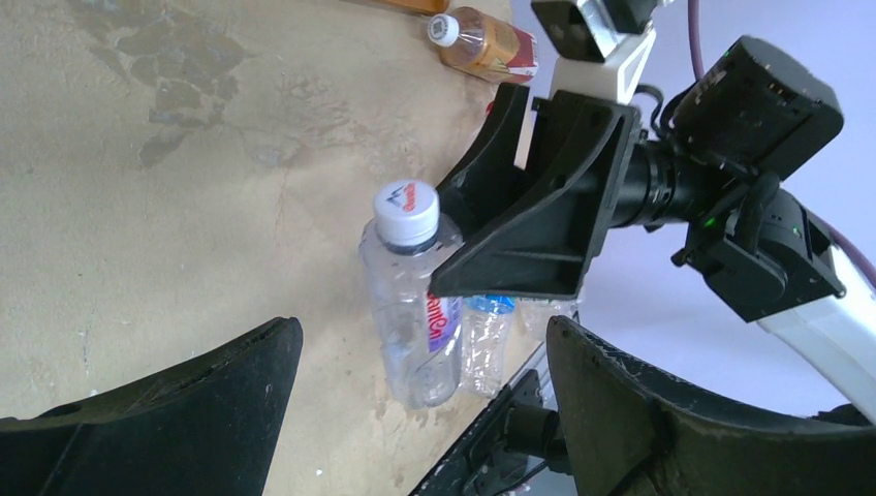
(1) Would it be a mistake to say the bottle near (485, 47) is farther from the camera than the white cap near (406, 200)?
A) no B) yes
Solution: A
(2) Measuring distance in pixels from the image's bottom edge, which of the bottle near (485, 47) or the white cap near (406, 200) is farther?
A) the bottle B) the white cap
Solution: A
